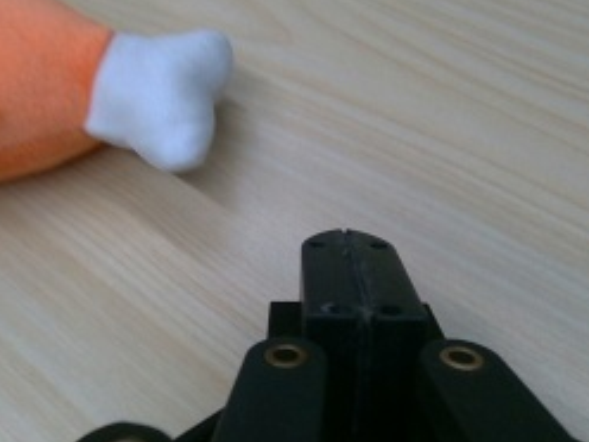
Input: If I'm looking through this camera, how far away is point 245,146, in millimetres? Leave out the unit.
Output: 161
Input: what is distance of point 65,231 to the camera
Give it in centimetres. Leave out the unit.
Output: 15
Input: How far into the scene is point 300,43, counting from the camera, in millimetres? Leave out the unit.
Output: 180
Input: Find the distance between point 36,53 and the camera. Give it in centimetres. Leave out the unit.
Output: 13
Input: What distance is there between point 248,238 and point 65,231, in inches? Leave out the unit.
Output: 2
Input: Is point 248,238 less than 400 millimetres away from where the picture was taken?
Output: Yes
